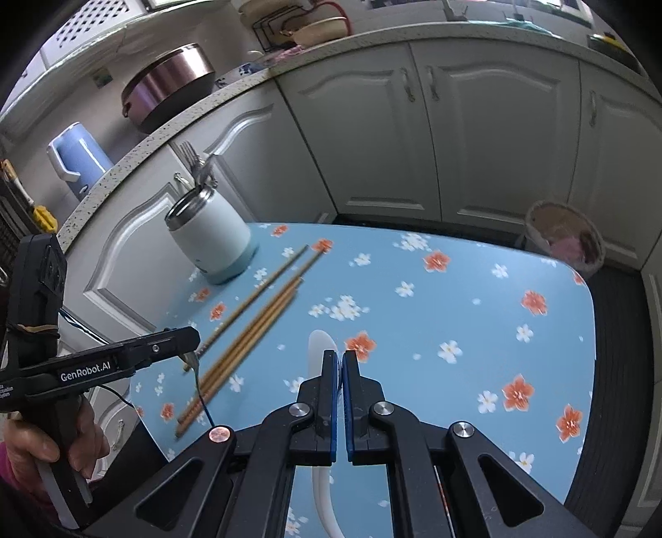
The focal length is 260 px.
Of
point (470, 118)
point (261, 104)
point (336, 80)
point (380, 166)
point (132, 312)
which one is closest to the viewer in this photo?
point (132, 312)

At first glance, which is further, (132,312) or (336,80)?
(336,80)

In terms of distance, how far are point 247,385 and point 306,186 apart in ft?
2.692

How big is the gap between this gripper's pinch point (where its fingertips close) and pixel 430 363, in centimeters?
11.3

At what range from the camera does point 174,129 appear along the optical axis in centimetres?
41.5

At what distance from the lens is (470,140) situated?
556mm

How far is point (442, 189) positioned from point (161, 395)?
0.927 metres

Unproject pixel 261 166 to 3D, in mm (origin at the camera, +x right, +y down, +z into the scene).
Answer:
(-223, -394, 702)

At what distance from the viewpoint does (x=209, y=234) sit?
30.6cm

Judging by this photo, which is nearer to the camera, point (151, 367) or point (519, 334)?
point (519, 334)

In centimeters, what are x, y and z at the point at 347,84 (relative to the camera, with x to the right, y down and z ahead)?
(4.2, -61.7, 56.6)

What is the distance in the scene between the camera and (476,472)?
46 mm

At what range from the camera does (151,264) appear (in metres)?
0.484

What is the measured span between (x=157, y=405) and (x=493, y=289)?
44.7 cm

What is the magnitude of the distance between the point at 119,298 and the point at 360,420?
604 mm

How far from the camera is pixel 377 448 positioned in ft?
0.211

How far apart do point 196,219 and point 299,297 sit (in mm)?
171

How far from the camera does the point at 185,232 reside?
29.0 centimetres

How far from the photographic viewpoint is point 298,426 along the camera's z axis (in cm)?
7.2

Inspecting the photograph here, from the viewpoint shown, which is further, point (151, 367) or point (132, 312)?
point (132, 312)

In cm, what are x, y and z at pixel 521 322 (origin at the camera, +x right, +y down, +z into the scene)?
(17.4, 2.6, 18.9)

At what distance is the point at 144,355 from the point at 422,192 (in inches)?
35.67

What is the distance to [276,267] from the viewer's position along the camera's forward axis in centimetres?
34.3

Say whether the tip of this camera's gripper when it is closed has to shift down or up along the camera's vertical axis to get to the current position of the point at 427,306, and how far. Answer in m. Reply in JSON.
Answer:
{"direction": "up", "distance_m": 0.024}

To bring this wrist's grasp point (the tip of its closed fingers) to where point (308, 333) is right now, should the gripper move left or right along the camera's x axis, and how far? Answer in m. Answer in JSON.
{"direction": "left", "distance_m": 0.027}

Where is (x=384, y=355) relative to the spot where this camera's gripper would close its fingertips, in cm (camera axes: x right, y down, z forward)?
(4.5, 1.9, 9.3)

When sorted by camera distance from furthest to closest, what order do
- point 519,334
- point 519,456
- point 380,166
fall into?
point 380,166 > point 519,334 > point 519,456
